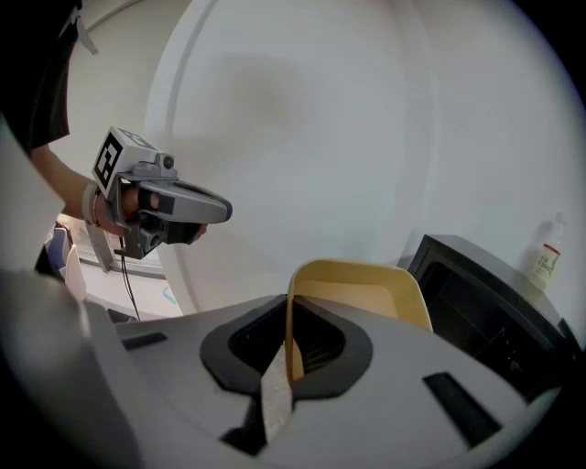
<question>Is the spot at 177,163 or is the spot at 402,298 the farther one from the camera? Reply in plain English.</question>
<answer>Comparing how far the spot at 177,163 and the spot at 402,298 are from the camera, the farther is the spot at 177,163.</answer>
<question>How far away does the container at 361,298 sit from the point where this was shot? Reply in plain English.</question>
<answer>From the viewpoint of this photo, the container at 361,298 is 146 mm away.</answer>
<question>Okay, the spot at 358,134 versus the spot at 369,181: which one's closer to the camera? Reply in plain English.</question>
<answer>Between the spot at 358,134 and the spot at 369,181, the one more in the foreground is the spot at 358,134.</answer>
<question>Work out how far the spot at 233,300 is from the container at 361,298. Reply in plain English.</question>
<answer>The Euclidean distance from the spot at 233,300 to the container at 361,298 measures 609 mm.</answer>
